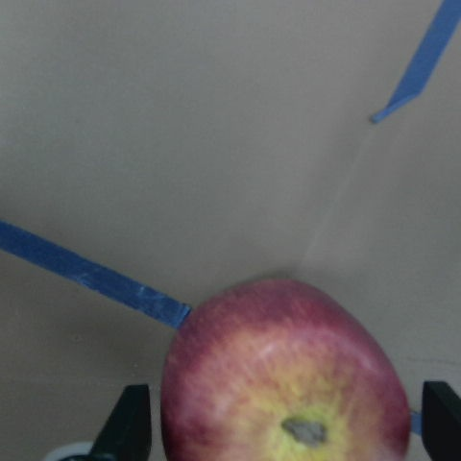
(1) Tell me the sideways distance I'd have to cover to line up with the apple. Use a full sentence.
Solution: The left/right gap between the gripper fingers and the apple measures 0.005 m to the left.
(2) On the wrist camera, does the arm need to shift up or down to be pointed dead at the apple? Use a full sentence.
Solution: For the fingers to point right at the apple, the wrist-cam view says move up.
